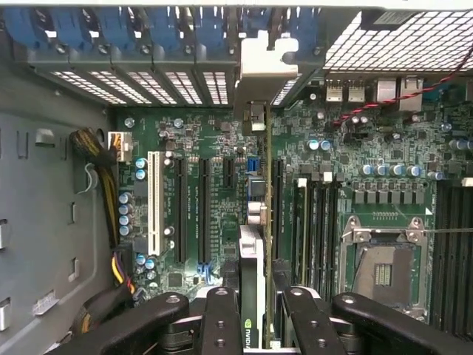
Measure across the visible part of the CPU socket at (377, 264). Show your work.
Actual size ~ 7.9 cm
Opposite edges: (339, 264), (427, 266)
Apparent size = sqrt((427 - 339)**2 + (266 - 264)**2) = 88 px
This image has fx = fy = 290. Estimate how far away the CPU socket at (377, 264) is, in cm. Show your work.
Distance from the camera = focal length * actual size / apparent size = 290 * 7.9 / 88 = 26.0 cm
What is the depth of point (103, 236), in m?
0.240
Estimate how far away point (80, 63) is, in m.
0.141
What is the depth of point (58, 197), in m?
0.179
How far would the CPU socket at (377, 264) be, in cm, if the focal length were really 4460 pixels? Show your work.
Distance from the camera = focal length * actual size / apparent size = 4460 * 7.9 / 88 = 400.4 cm
